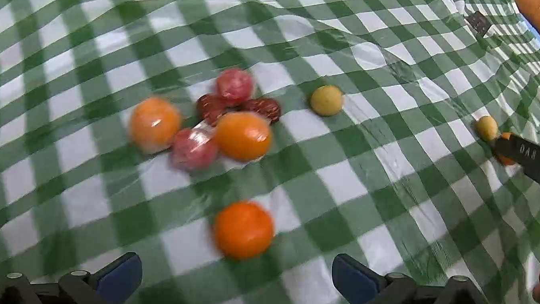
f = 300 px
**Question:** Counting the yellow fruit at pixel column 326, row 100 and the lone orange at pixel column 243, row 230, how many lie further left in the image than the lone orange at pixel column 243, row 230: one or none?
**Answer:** none

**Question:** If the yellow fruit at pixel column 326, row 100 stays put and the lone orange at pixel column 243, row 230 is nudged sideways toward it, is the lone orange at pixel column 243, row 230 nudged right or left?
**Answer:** right

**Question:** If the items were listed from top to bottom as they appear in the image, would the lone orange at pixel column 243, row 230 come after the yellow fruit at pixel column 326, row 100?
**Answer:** yes

